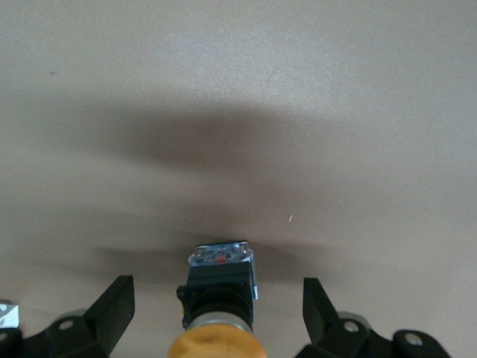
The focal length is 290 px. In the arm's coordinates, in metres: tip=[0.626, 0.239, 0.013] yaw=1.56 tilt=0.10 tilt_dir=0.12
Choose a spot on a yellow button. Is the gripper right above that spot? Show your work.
Yellow button: pixel (218, 291)
Spot straight below the gripper: (222, 269)
Error right in the picture ≈ 0.001 m
Error up in the picture ≈ 0.015 m (measured parallel to the ground, though from here the point appears below the landing spot)
Picture right, in the arm's axes = (cos(yaw), sin(yaw)) = (cos(1.56), sin(1.56)) = (0.011, 1.000)
Picture up, in the arm's axes = (-sin(yaw), cos(yaw)) = (-1.000, 0.011)
Move = error right · picture right + error up · picture up = 0.001 · (0.011, 1.000) + 0.015 · (-1.000, 0.011) = (-0.015, 0.001) m
Goal = tip + move = (0.626, 0.239) + (-0.015, 0.001) = (0.611, 0.240) m
Distance to move = √((-0.015)² + 0.001²) = 0.015 m
Lined up (within 0.02 m)? 0.015 < 0.02, so yes
